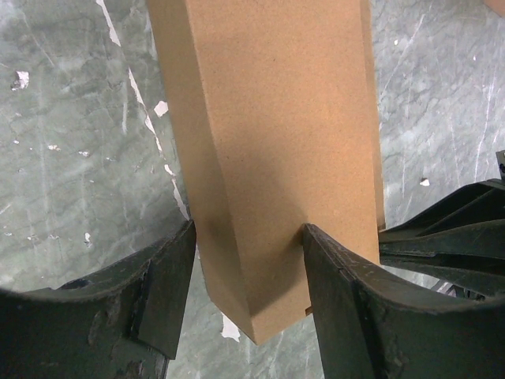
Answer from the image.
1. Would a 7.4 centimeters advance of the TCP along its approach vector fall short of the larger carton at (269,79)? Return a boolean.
false
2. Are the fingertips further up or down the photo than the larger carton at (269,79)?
down
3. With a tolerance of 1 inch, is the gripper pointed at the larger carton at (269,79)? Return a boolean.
false
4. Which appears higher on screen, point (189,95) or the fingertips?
point (189,95)
